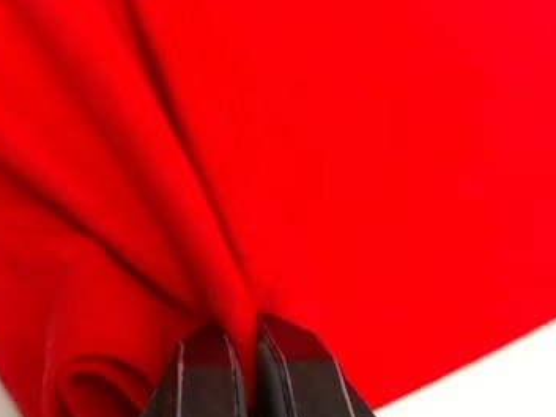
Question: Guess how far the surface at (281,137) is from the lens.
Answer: 12 cm

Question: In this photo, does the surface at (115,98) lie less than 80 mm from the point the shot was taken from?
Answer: no

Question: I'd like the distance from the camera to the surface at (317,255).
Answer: 11 cm

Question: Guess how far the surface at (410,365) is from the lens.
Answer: 11 cm

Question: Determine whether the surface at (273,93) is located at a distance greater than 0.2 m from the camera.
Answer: no

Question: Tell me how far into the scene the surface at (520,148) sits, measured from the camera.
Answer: 13 cm

